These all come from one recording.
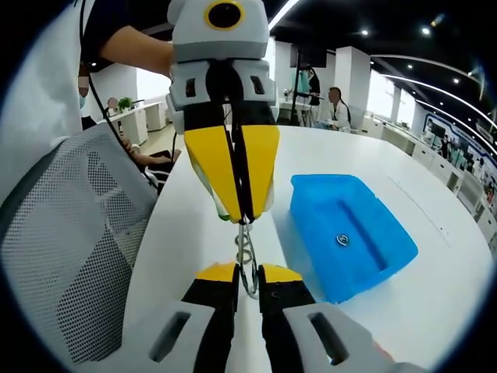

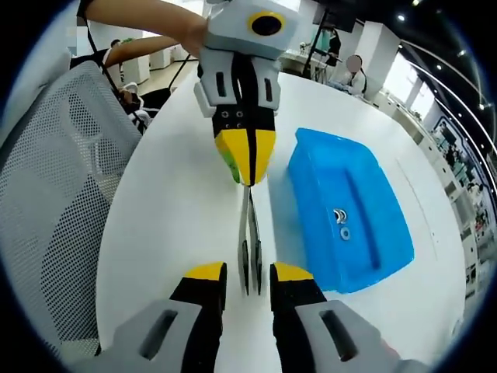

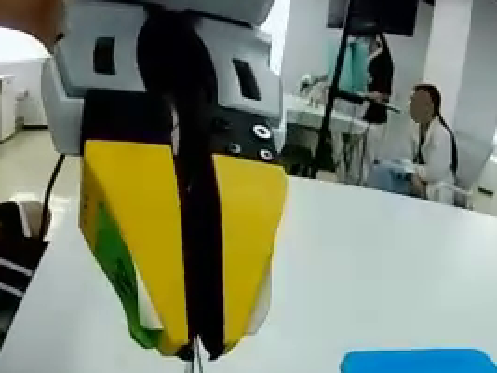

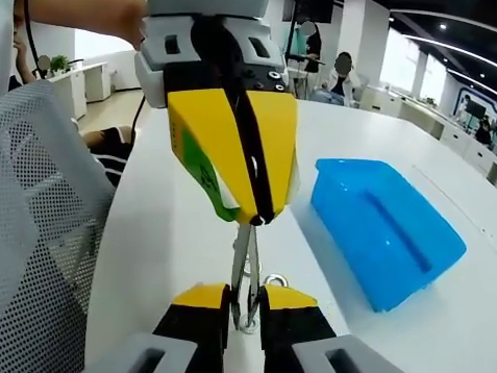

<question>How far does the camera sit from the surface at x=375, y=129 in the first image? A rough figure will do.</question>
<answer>87 inches</answer>
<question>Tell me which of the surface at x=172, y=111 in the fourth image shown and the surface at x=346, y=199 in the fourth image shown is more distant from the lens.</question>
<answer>the surface at x=346, y=199 in the fourth image shown</answer>
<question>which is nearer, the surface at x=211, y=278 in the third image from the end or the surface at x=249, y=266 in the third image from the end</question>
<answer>the surface at x=211, y=278 in the third image from the end</answer>
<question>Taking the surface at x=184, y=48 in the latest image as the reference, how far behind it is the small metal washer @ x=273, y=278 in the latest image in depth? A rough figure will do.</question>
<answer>3 inches</answer>
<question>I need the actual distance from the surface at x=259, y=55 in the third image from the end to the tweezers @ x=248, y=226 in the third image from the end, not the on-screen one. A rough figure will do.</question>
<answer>7 inches</answer>
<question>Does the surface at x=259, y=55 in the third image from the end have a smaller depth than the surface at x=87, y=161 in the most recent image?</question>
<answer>yes</answer>
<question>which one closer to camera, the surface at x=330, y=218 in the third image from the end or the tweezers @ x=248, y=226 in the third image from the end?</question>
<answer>the surface at x=330, y=218 in the third image from the end</answer>
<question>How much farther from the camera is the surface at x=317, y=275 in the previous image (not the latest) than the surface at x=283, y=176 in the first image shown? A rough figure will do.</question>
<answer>3 inches</answer>
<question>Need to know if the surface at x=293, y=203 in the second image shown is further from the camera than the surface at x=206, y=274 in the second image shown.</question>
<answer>yes</answer>
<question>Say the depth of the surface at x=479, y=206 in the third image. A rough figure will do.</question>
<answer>119 inches</answer>
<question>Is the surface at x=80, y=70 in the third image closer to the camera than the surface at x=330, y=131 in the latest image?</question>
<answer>yes</answer>
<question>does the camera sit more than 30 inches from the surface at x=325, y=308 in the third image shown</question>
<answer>no</answer>
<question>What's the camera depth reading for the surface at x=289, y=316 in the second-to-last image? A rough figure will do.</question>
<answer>12 inches</answer>
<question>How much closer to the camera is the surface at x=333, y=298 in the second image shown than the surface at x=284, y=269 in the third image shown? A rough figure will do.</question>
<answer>10 inches</answer>
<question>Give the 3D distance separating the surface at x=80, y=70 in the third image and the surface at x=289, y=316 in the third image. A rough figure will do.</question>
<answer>10 inches</answer>
